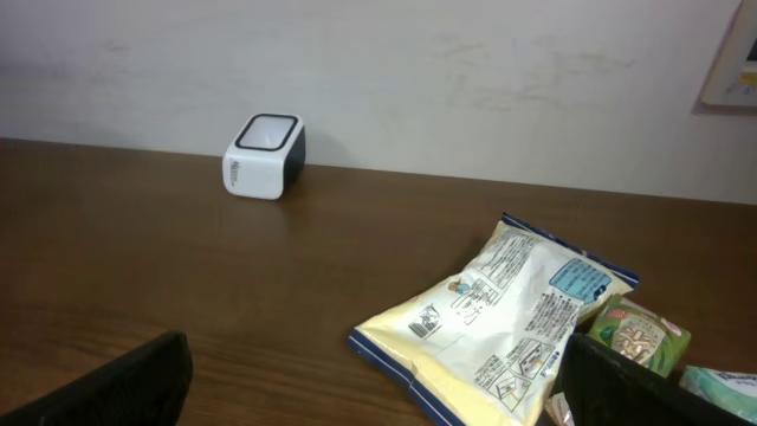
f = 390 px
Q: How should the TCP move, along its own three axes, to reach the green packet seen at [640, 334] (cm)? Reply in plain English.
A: It's 17.6 cm to the right, 10.8 cm down and 12.6 cm forward.
